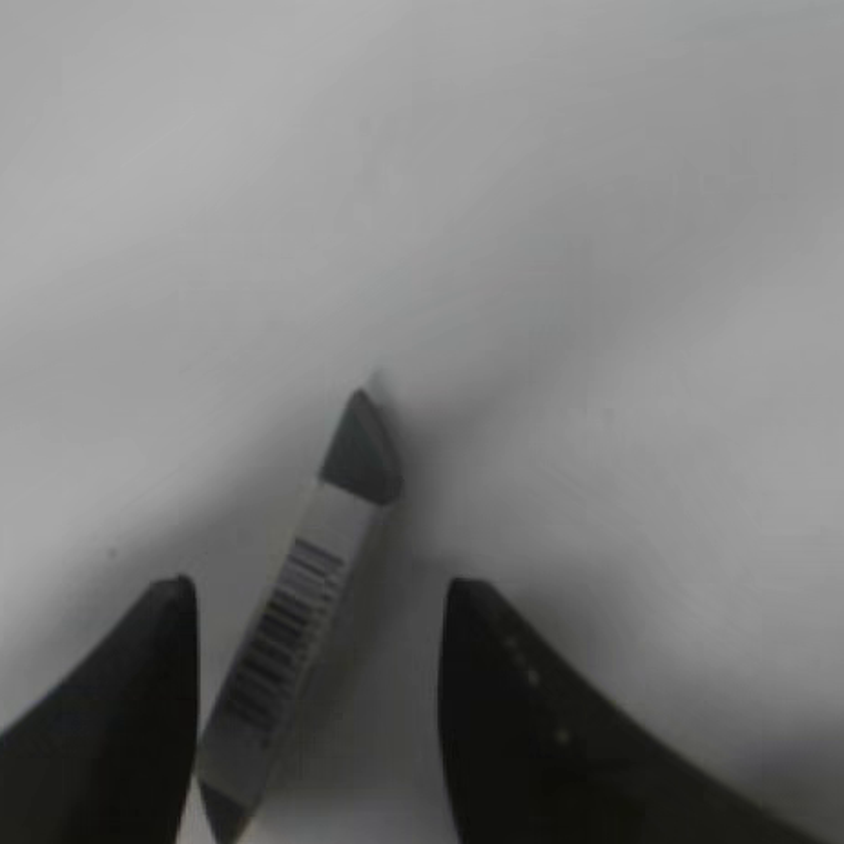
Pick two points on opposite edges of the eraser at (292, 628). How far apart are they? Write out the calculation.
Physical span ≈ 6.2 cm
Edges: (207, 821), (386, 418)
Span in the image = √((386 − 207)² + (821 − 418)²) = 441 px
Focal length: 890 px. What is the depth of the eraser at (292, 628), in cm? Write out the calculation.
Depth = focal length × physical span / span in the image = 890 × 6.2 / 441 = 12.5 cm
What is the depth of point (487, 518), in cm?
12.9
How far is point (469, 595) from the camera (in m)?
0.111
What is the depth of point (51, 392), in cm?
14.6
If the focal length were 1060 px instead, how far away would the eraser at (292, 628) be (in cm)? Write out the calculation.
Depth = focal length × physical span / span in the image = 1060 × 6.2 / 441 = 14.9 cm
